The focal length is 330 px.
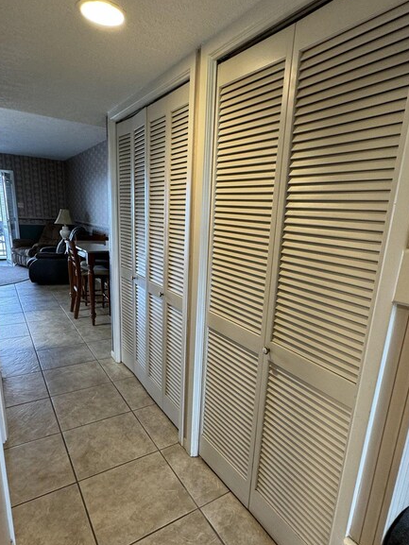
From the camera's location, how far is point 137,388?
8.70 ft

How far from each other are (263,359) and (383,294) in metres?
0.66

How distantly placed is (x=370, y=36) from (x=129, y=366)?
2.72 m

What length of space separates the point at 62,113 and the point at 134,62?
132 centimetres

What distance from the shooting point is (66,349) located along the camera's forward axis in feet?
11.0

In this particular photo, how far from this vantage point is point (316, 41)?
114cm

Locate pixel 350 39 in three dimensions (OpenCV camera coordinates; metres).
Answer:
(0.45, -0.70, 1.04)

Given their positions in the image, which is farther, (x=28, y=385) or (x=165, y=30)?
(x=28, y=385)

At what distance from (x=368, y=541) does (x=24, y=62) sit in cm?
265

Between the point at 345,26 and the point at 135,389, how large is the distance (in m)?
2.54

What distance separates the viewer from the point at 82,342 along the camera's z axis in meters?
3.52

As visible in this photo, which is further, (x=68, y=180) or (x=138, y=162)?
(x=68, y=180)

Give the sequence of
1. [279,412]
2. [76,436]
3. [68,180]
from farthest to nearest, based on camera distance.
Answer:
[68,180] > [76,436] > [279,412]

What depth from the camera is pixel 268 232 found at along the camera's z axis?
1358 mm

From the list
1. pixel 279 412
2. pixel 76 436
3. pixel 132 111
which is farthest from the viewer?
pixel 132 111

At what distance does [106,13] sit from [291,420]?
5.85 ft

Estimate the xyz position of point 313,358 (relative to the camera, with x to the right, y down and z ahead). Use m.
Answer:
(0.40, 0.32, 1.18)

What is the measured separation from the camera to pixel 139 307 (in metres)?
2.61

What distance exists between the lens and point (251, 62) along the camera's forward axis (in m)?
1.40

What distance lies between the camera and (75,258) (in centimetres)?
418

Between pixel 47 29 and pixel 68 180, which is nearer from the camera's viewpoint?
pixel 47 29

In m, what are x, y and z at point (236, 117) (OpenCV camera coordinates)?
(0.15, -0.67, 1.50)

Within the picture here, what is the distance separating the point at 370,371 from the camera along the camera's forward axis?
3.00 ft
